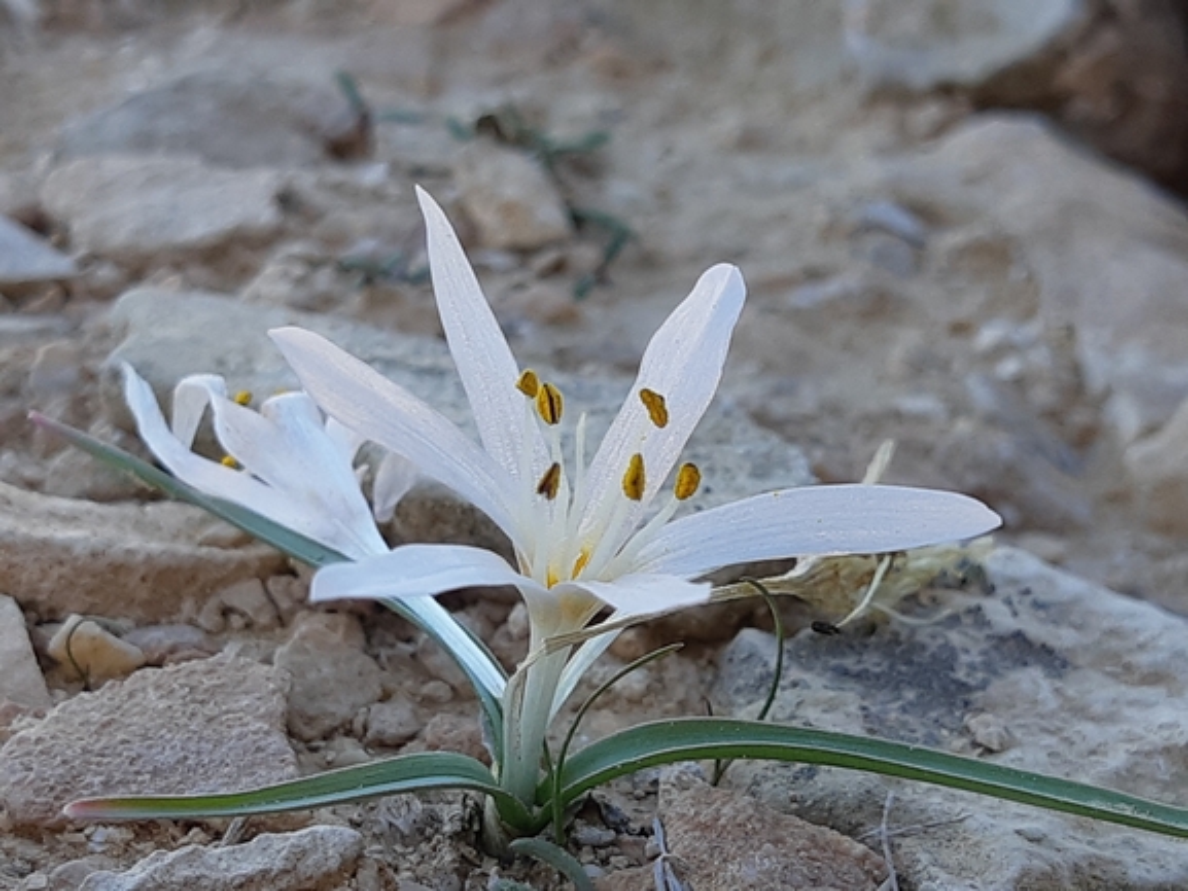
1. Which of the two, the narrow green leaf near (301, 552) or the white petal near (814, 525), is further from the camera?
the narrow green leaf
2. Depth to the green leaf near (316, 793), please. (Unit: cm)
13.0 centimetres
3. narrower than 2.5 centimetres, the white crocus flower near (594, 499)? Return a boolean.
false
